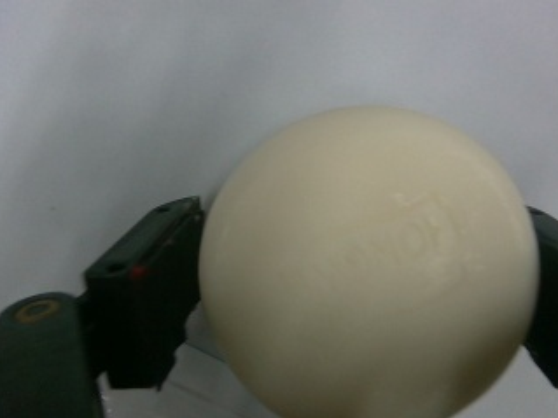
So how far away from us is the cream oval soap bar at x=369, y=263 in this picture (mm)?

65 millimeters or so.

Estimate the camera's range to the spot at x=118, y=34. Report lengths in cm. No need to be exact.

That's 11 centimeters.

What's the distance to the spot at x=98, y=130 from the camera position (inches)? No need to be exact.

Its depth is about 4 inches.

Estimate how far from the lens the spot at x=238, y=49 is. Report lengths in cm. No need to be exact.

11 centimeters, roughly.

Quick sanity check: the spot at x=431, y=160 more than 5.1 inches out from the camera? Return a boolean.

false

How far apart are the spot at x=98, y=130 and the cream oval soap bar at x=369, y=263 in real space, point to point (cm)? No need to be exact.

approx 9 centimeters

